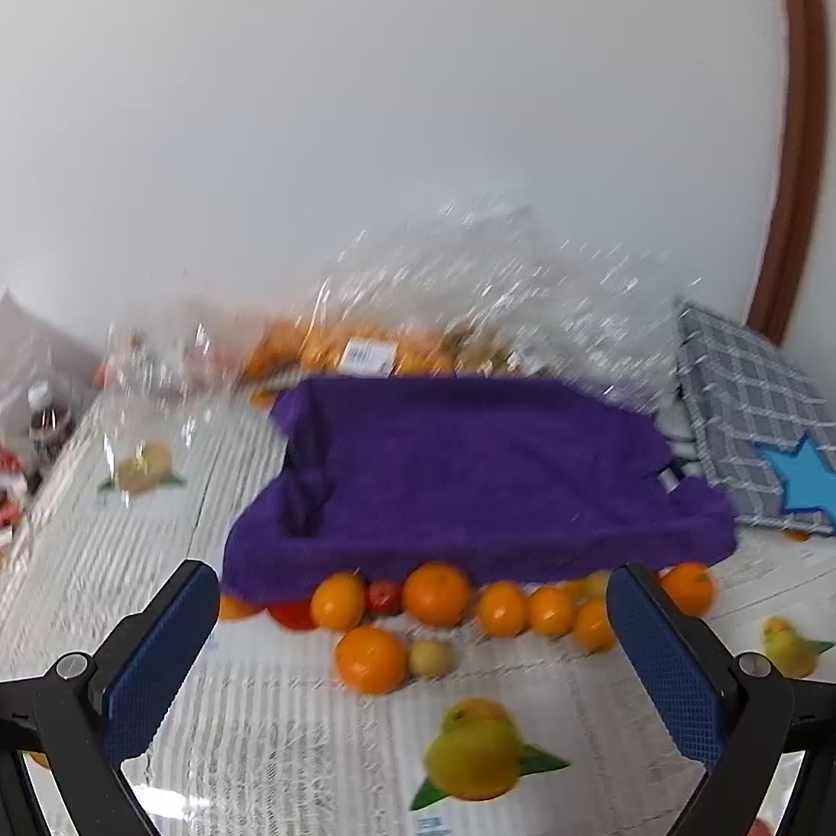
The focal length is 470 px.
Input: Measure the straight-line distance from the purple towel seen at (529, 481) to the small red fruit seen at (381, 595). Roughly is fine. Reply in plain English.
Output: About 169 mm apart.
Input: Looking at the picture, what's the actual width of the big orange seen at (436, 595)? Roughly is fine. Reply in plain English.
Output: The big orange seen at (436, 595): about 40 mm.
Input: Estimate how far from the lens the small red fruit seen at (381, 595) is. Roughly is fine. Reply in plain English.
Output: The depth is 277 mm.
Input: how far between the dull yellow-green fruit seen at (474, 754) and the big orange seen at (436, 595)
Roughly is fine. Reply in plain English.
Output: Estimated: 97 mm.
